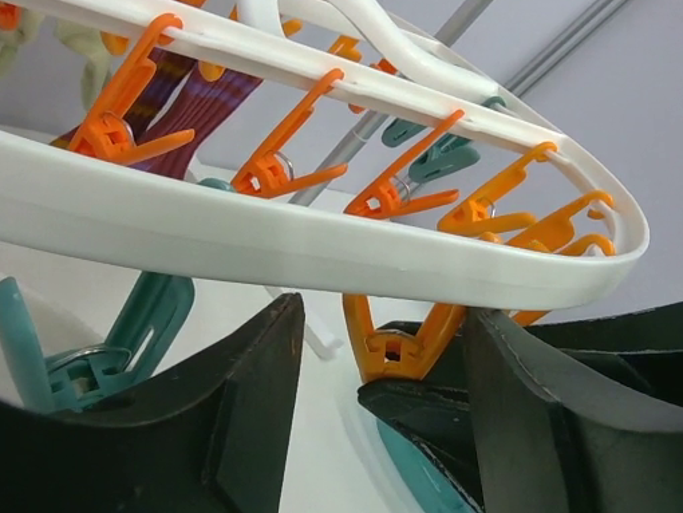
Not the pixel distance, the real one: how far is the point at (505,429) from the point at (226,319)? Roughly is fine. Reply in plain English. Straight line: 0.59 m.
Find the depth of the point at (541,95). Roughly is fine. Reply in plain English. Maybe 0.91 m.
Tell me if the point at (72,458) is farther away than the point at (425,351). no
